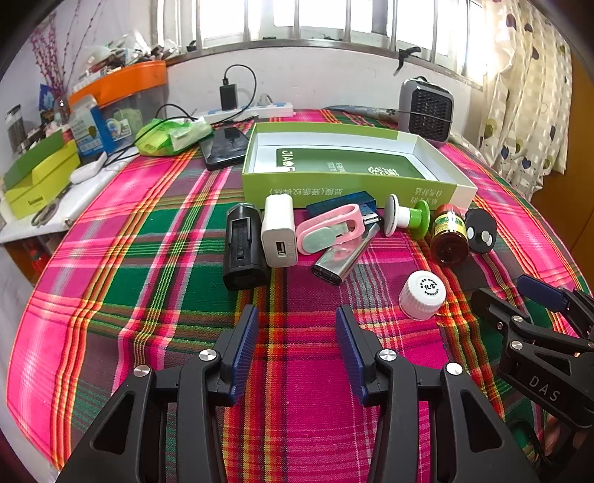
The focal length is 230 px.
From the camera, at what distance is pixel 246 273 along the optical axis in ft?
0.429

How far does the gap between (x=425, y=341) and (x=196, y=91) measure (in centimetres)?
74.8

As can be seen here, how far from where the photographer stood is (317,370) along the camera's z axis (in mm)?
105

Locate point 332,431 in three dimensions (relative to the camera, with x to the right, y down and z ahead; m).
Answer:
(0.017, 0.084, 0.082)

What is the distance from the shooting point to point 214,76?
0.477 metres

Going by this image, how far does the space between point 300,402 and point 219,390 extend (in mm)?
49

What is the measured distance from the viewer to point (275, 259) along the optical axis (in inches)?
5.77

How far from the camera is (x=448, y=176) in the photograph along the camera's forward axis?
231mm

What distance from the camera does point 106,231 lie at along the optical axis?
18.5cm

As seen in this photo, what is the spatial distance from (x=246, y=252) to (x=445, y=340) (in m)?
0.135

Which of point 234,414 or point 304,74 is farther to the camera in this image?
point 304,74

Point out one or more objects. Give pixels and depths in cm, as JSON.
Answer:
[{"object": "green box", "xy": [356, 164], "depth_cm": 25.8}, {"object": "black battery case", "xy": [241, 247], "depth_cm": 13.9}]

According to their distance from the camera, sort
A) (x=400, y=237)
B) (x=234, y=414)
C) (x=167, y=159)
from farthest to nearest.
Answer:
(x=167, y=159) → (x=400, y=237) → (x=234, y=414)

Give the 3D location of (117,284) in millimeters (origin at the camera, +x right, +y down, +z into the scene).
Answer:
(-142, 25, 139)

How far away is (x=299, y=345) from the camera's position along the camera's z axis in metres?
0.115

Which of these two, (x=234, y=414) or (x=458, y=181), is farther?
(x=458, y=181)

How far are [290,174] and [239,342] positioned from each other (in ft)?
0.432

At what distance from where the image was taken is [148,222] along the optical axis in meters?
0.192
